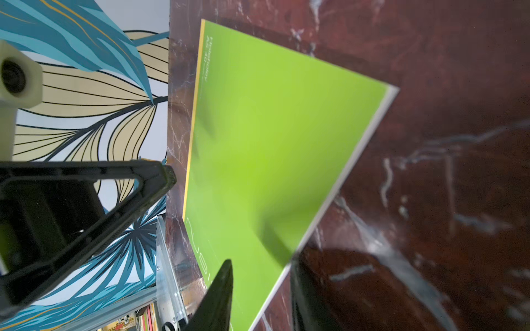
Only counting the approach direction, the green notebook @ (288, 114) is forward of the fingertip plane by 1.1 inches.
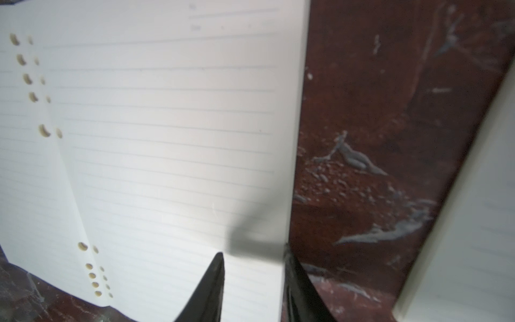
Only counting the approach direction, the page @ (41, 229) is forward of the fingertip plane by 1.8 inches.
